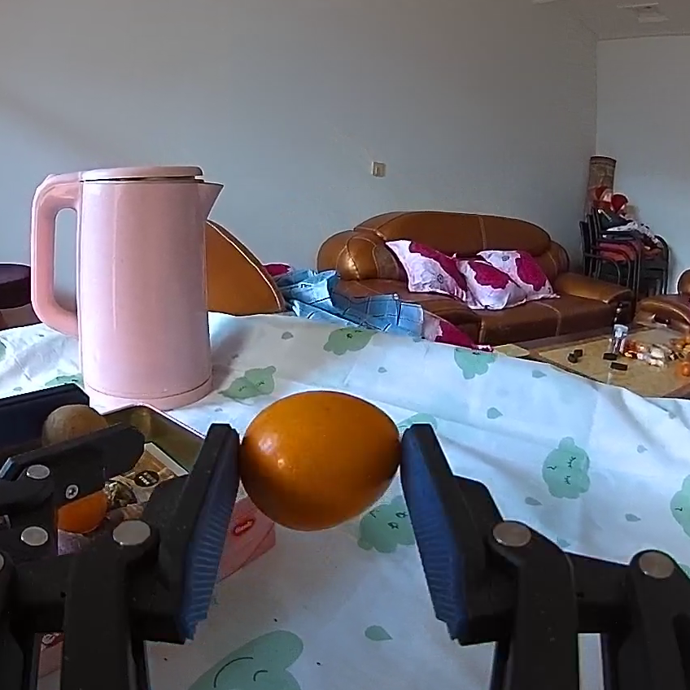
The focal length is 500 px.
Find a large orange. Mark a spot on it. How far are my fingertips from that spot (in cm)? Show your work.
Where the fingertips would meet: at (321, 445), depth ≈ 12.9 cm
Large orange: at (317, 454), depth ≈ 11.0 cm
Ahead = object depth - fingertip depth = 11.0 - 12.9 = -1.9 cm
Right of the fingertips ≈ -0.1 cm
Down from the fingertips ≈ -0.4 cm
Straight-line distance = sqrt(ahead^2 + right^2 + down^2) = sqrt((-1.9)^2 + (-0.1)^2 + (-0.4)^2) = 1.9 cm
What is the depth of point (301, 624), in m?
0.220
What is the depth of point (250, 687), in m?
0.176
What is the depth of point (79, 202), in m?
0.440
